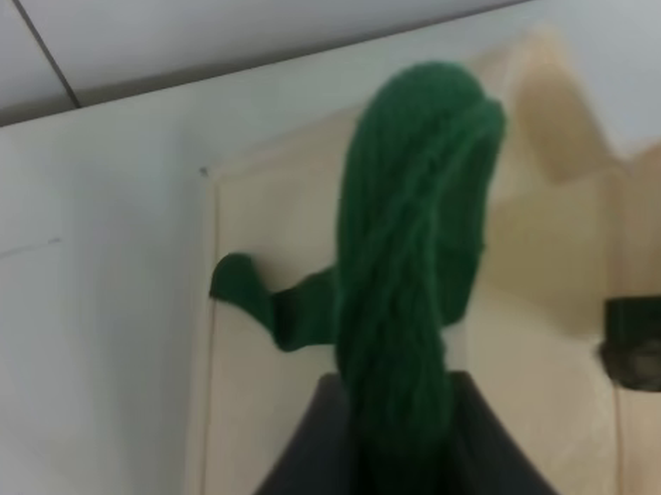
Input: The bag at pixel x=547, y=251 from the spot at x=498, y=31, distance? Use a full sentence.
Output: The bag at pixel x=547, y=251 and the spot at x=498, y=31 are 6.4 inches apart.
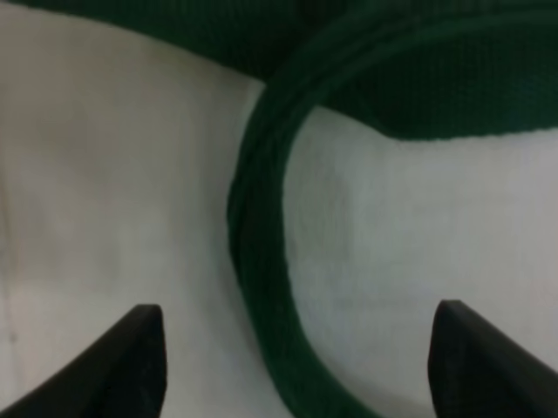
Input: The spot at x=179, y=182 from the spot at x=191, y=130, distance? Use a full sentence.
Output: The spot at x=179, y=182 and the spot at x=191, y=130 are 0.7 inches apart.
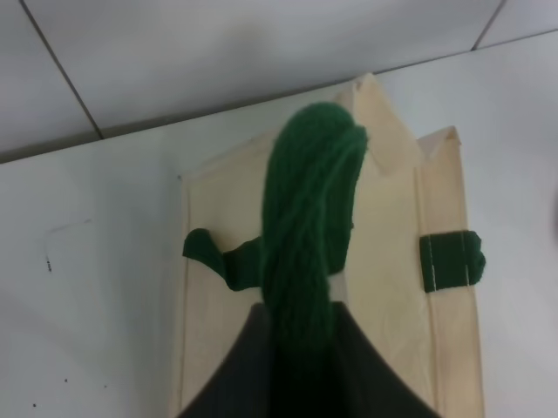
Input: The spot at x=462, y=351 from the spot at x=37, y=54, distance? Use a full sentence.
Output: The spot at x=462, y=351 and the spot at x=37, y=54 are 17.5 inches apart.
